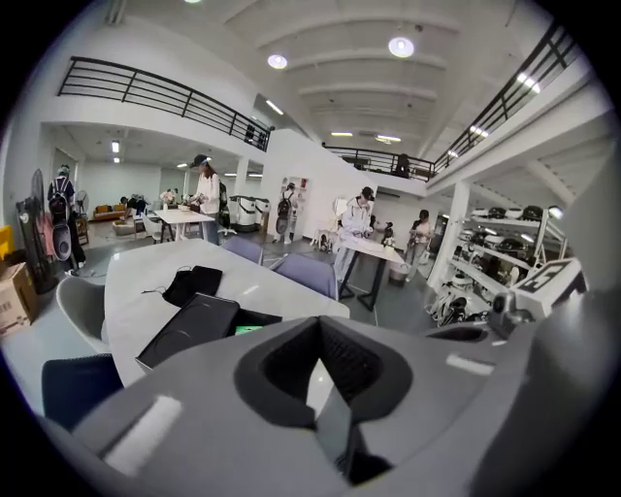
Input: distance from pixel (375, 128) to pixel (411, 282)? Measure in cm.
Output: Around 533 centimetres
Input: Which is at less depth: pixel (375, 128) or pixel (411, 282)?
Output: Pixel (411, 282)
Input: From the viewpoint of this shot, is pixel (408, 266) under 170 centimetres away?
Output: No
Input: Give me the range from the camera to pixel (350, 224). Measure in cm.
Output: Around 196 centimetres
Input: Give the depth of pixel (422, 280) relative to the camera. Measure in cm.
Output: Around 306 centimetres
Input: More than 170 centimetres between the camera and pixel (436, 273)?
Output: Yes
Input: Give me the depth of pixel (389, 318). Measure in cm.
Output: Around 158 centimetres
